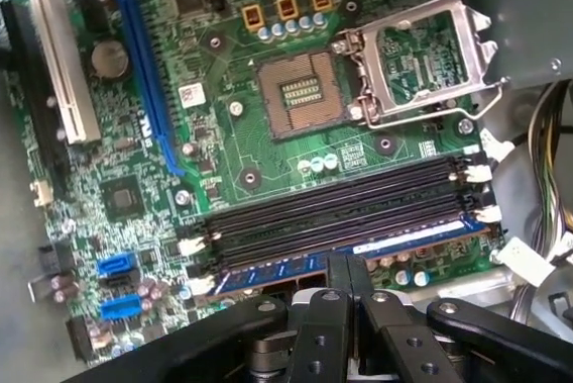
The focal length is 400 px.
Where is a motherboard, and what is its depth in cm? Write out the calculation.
Pixel: (242, 80)
Edges: (24, 143), (482, 76)
Apparent size = sqrt((482 - 24)**2 + (143 - 76)**2) = 463 px
Physical size ~ 24.7 cm
Distance = focal length * physical size / apparent size = 400 * 24.7 / 463 = 21.3 cm
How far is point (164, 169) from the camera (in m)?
0.219
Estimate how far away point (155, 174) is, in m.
0.219
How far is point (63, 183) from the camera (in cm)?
21.6
